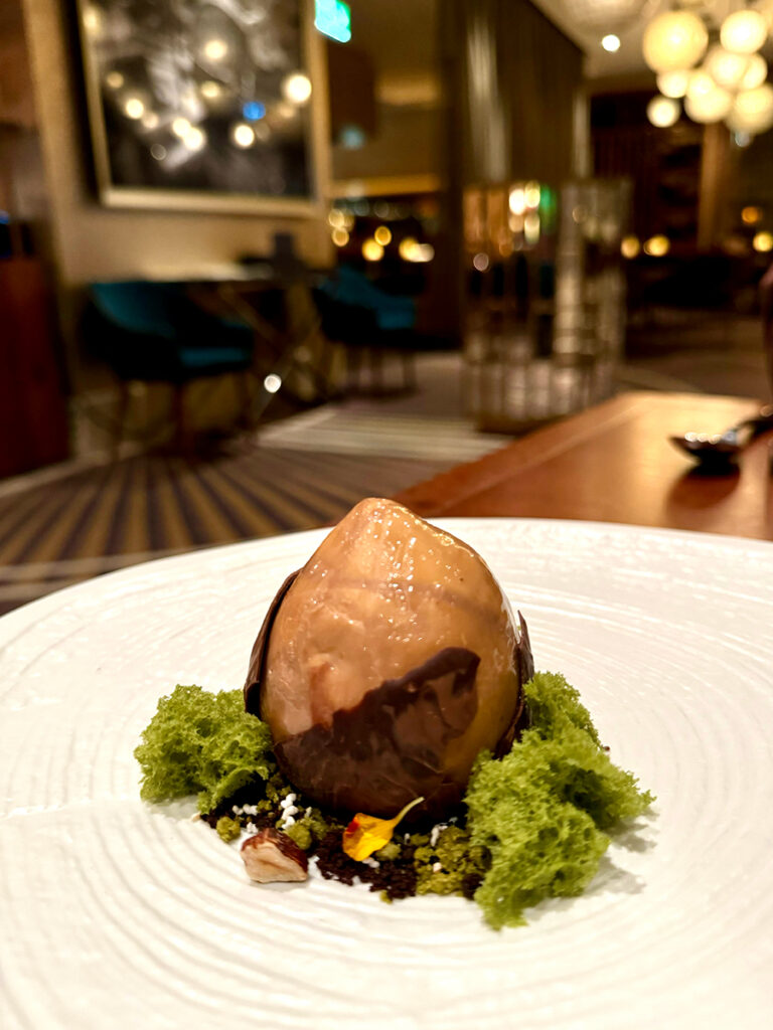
**Estimate depth: the dessert shaped like a hazelnut at <387, 666>.**
250 mm

**Determine the physical width of the green matcha crumb at <548, 807>.**
33 mm

**I'd like to know the width of the hazelnut piece at <273, 858>.**
13 mm

**Distance between the dessert shaped like a hazelnut at <387, 666> and the green matcha crumb at <548, 807> please**
42 mm

**Please work out how wide the dessert shaped like a hazelnut at <387, 666> is.**
62 mm

